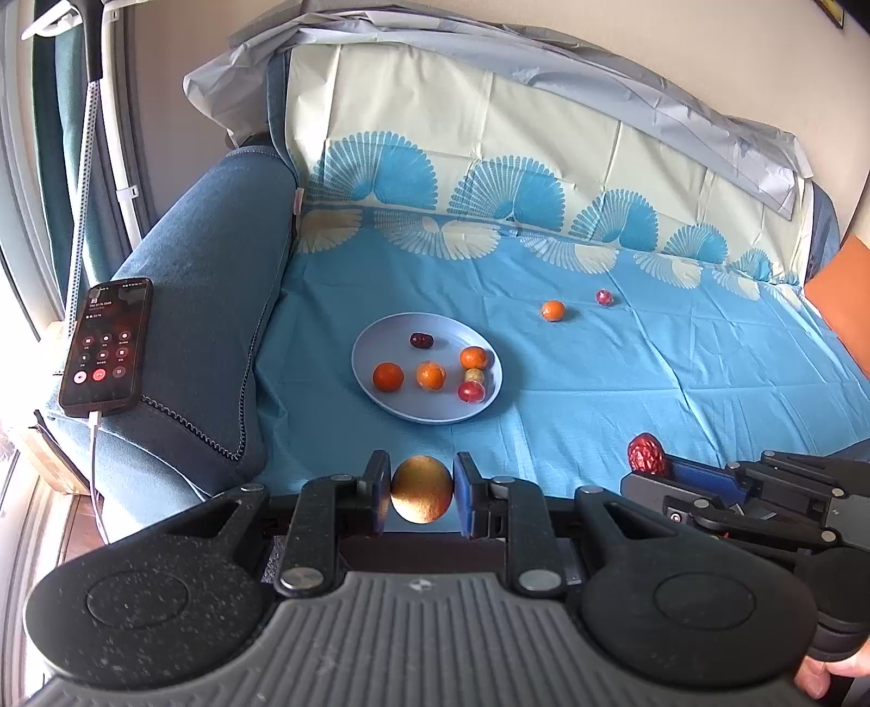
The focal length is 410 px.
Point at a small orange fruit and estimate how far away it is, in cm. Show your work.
Location: (422, 496)
Endpoints: (416, 523), (427, 456)
Apparent size = √((427 − 416)² + (523 − 456)²) = 68 px
Real size ≈ 2.3 cm
Depth = focal length × real size / apparent size = 410 × 2.3 / 68 = 13.9 cm
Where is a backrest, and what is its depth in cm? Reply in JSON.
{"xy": [490, 136], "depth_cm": 72.9}
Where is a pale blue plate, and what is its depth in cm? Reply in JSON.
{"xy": [381, 403], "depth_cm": 45.9}
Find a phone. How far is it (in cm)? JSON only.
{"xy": [106, 346], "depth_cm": 27.0}
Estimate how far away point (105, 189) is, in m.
0.645
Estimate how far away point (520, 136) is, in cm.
73.3
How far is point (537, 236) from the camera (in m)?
0.853
